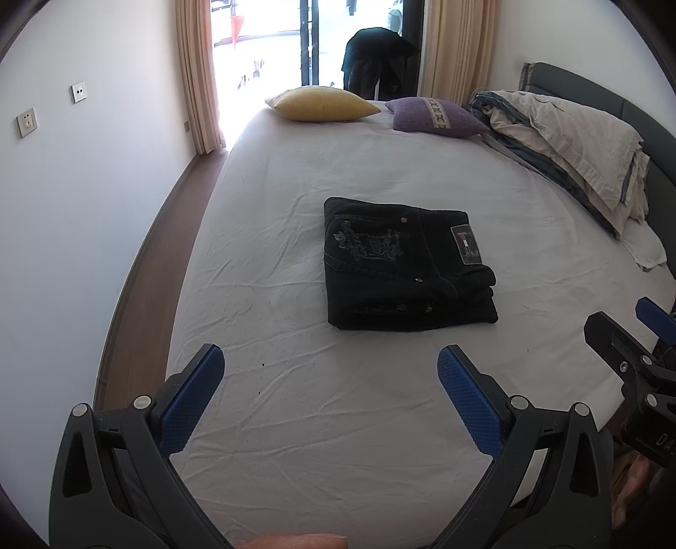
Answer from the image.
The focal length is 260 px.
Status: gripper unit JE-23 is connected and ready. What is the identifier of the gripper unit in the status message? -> JE-23
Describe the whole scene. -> A bed with a pale sheet fills most of a bright bedroom, with a folded garment in the middle and two pillows and heaped bedding around the edges. Curtains frame a glass door at the back, and gripper jaws with blue pads reach in from the bottom of the view.
Given the spot at column 444, row 247 and the purple pillow at column 435, row 115, return the one closer to the camera. -> The spot at column 444, row 247
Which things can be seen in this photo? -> A bed, a folded garment, two pillows, heaped bedding, curtains, a glass door, wall sockets and gripper jaws are in view.
What is the distance between the camera and the spot at column 301, row 208? -> Around 545 millimeters
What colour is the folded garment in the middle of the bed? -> Black
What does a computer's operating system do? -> It manages the computer's hardware and lets other programs run on it.
Range to the pants at column 405, row 262? -> Around 416 millimeters
